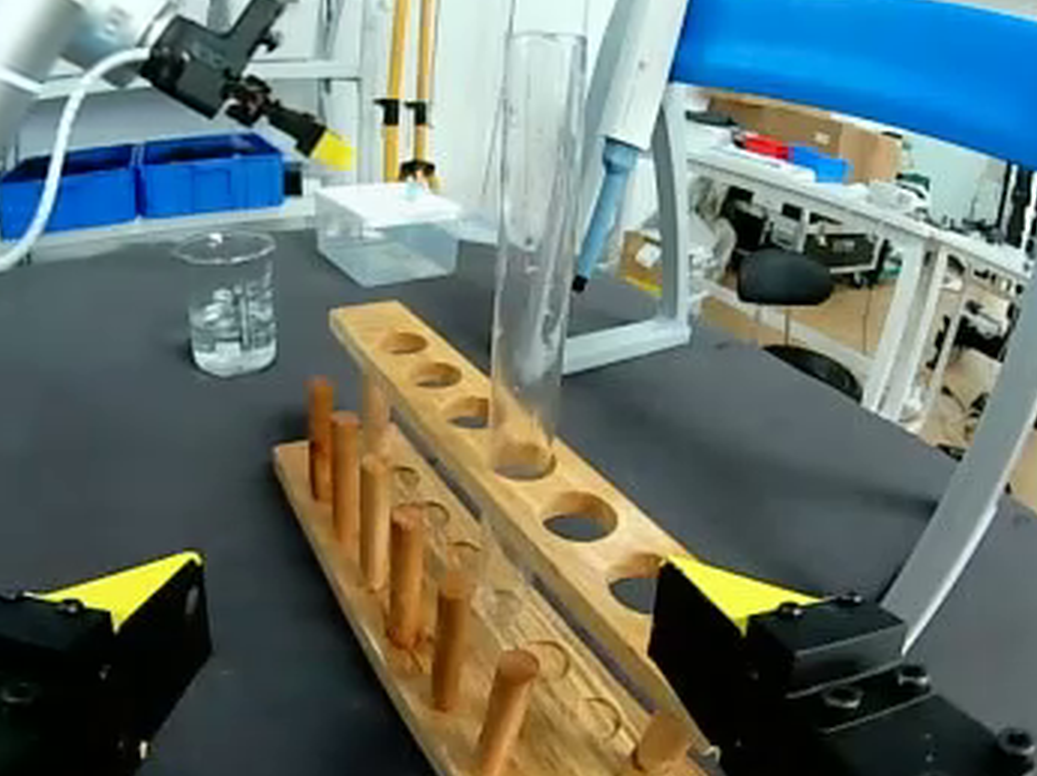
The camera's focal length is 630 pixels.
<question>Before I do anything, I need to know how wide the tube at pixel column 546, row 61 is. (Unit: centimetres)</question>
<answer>Probably around 1.9 centimetres.</answer>
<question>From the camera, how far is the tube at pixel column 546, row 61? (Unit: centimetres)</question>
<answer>Maybe 14.0 centimetres.</answer>
